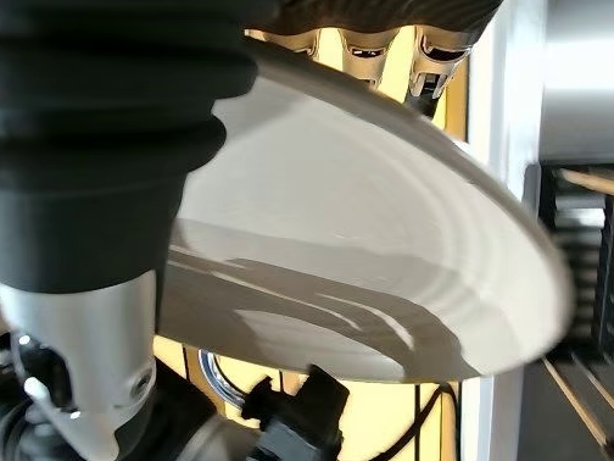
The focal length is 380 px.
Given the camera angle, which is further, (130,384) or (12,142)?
(130,384)

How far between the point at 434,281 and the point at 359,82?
0.086 m

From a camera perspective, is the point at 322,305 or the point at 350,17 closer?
the point at 350,17

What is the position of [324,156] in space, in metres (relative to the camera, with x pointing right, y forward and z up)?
(0.004, 0.098, 0.019)

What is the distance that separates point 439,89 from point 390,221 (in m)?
0.053

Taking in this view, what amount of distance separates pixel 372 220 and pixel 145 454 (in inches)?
4.22

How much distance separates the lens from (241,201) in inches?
5.51

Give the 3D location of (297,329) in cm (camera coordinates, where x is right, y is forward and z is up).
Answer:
(-0.6, 24.2, -6.3)

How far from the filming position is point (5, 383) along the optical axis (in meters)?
0.159

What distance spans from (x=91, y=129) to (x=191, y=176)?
69mm

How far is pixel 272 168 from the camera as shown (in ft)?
0.365

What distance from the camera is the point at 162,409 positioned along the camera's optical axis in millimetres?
133

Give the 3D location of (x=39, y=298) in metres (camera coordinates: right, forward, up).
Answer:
(-0.045, 0.064, -0.011)

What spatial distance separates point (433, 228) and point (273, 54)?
0.229 feet

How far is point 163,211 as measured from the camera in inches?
2.59

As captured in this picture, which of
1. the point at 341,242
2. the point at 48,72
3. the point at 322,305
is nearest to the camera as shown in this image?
the point at 48,72

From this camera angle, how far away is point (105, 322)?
0.072 m

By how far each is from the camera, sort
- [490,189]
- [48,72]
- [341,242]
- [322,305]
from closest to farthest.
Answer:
[48,72], [490,189], [341,242], [322,305]

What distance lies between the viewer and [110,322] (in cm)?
7.2

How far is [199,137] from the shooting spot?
0.062 meters

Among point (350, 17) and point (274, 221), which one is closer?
point (350, 17)

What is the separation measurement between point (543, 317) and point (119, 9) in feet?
0.459

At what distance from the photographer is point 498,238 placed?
0.106m
